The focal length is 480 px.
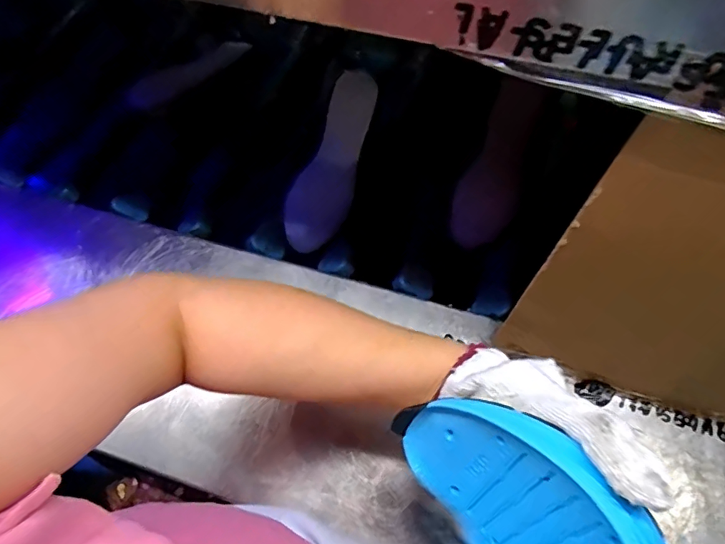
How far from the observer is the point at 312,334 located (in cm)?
30.1

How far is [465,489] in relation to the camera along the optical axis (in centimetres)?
27.5

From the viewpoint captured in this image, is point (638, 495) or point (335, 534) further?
point (335, 534)

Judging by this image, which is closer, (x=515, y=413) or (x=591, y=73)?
(x=591, y=73)

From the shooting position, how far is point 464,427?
265 millimetres

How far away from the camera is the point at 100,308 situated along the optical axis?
0.27m

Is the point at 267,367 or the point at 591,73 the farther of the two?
the point at 267,367

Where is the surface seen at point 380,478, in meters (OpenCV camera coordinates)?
(0.017, 0.189, 0.442)

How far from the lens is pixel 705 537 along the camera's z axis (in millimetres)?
412

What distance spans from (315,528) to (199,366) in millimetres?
213

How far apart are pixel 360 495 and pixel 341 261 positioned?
25.6 cm

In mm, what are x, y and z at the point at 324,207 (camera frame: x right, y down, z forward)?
(-47, -80, 596)

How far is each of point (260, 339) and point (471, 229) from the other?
1.044 ft

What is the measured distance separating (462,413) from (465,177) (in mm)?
333

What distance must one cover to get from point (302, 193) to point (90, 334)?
0.36m

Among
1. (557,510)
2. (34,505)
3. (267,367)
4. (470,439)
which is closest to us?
(34,505)

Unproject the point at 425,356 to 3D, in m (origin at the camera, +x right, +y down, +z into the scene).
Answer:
(0.041, 0.055, 0.315)

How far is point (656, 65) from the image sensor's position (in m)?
0.19

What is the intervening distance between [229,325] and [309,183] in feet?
1.07

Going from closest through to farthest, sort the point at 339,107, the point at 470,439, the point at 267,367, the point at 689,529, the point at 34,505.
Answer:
the point at 34,505 < the point at 470,439 < the point at 267,367 < the point at 689,529 < the point at 339,107

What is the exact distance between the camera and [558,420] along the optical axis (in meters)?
0.24

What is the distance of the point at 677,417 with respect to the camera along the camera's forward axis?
1.462 feet

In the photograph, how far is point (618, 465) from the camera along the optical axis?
214mm
